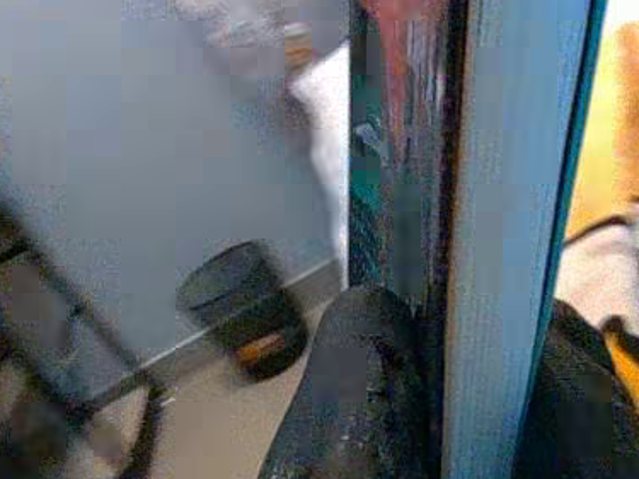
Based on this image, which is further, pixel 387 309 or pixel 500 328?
pixel 387 309

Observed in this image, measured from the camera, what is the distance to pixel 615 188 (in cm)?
29.4

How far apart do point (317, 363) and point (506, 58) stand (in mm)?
37

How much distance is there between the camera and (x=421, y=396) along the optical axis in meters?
0.067

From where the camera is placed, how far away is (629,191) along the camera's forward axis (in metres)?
0.289

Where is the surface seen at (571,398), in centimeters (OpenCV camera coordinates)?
(2.4, 1.5, 6.3)

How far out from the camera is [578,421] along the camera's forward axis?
61 mm

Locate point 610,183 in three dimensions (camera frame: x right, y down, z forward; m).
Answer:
(0.130, -0.025, 0.297)

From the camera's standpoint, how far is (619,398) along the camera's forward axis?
6.5 centimetres

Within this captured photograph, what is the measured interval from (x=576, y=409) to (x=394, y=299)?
0.087 ft

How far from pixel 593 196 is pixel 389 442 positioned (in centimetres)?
26.1

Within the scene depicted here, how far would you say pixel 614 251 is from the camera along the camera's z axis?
0.862 feet

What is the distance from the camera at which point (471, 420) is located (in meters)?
0.061

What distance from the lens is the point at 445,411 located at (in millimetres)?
61

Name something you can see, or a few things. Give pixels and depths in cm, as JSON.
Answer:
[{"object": "book", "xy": [503, 113], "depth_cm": 5.5}]
